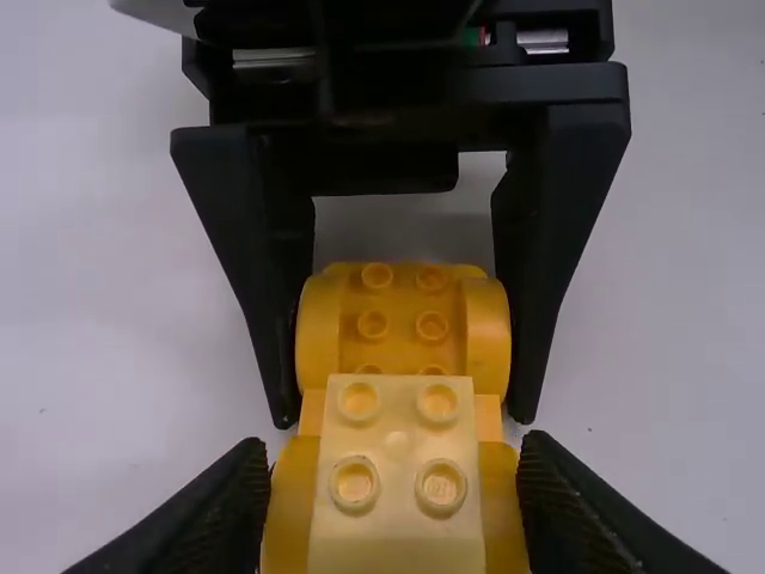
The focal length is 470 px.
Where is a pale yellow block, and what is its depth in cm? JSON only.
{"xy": [397, 502], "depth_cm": 8.7}
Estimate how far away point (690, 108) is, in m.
0.217
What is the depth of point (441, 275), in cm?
13.6
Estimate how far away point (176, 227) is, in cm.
18.1
